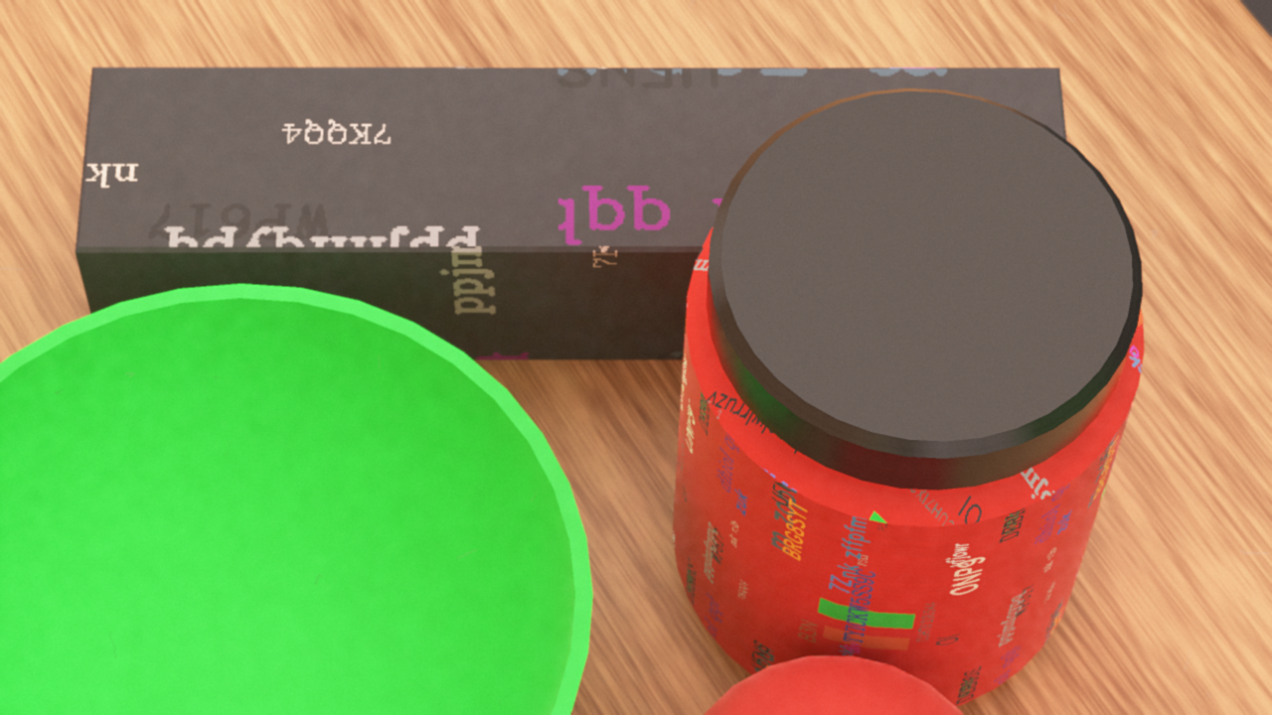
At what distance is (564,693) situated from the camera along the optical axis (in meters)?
0.531

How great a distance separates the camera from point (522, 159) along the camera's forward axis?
597 millimetres

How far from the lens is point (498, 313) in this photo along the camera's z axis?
0.607 metres

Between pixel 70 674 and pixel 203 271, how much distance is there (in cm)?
8.0

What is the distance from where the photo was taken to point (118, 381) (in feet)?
1.897

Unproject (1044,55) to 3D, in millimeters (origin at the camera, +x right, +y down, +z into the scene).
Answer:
(87, -65, 664)

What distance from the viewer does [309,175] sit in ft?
1.949

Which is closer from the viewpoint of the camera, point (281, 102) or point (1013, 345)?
point (1013, 345)

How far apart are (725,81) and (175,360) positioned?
12.0 cm

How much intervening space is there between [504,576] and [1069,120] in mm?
168

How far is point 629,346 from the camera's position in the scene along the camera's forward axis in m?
0.618

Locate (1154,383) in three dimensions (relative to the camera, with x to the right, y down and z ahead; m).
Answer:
(0.104, 0.005, 0.624)

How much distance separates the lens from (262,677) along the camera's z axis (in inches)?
22.96

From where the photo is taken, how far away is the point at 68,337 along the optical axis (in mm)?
564

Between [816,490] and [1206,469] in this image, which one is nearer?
[816,490]

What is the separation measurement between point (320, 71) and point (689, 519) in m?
0.118

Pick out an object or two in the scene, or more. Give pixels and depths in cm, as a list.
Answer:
- jar (903, 388): 50.1 cm
